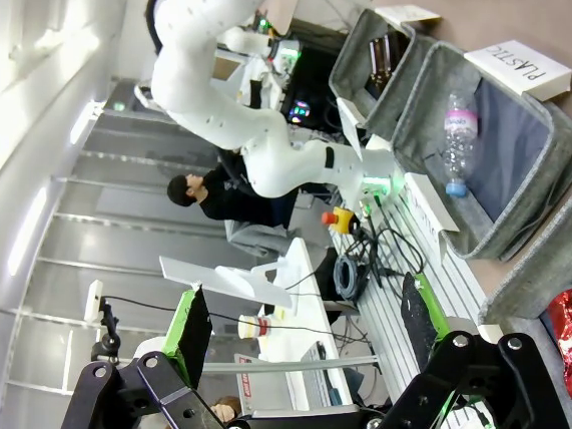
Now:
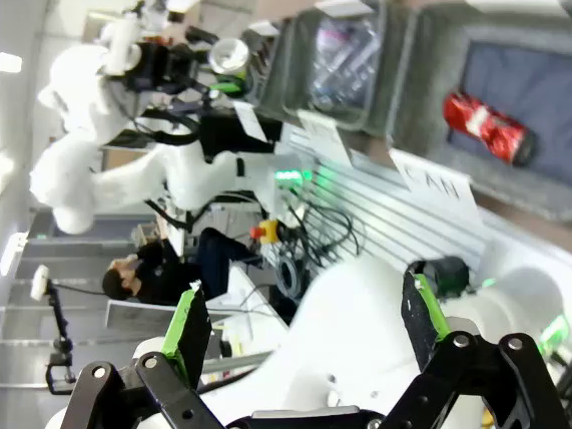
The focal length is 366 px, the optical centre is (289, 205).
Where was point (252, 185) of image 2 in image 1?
[338, 181]
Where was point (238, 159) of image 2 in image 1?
[329, 149]
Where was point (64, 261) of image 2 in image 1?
[137, 137]
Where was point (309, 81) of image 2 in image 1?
[428, 122]
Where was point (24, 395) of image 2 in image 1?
[66, 271]
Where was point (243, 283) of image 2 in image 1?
[302, 261]
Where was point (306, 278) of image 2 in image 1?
[363, 285]
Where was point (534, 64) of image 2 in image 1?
out of view
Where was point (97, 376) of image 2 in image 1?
on the gripper
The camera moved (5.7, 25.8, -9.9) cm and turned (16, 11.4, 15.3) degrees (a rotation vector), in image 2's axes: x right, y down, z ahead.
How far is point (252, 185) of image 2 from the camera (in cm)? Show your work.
Match in image 1: (338, 181)
Lens distortion: small
Corrected for the turn = (338, 181) rotated by (-16, -11.4, -15.3) degrees = (271, 281)
Parallax in y = 281 − 185 = 96 px
Pixels from centre = 281 − 205 = 76 px
Depth = (focal length × move down − pixels from centre × move ahead) / parallax = (366 × 25.8 − 76 × (-9.9)) / 96 = (9442.8 − (-752.4)) / 96 = 10195.2 / 96 = 106.2 cm
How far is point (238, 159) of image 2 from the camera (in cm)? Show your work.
Match in image 1: (329, 149)
Lens distortion: small
Corrected for the turn = (329, 149) rotated by (-16, -11.4, -15.3) degrees = (254, 252)
Parallax in y = 252 − 159 = 93 px
Pixels from centre = 252 − 205 = 47 px
Depth = (focal length × move down − pixels from centre × move ahead) / parallax = (366 × 25.8 − 47 × (-9.9)) / 93 = (9442.8 − (-465.3)) / 93 = 9908.1 / 93 = 106.5 cm
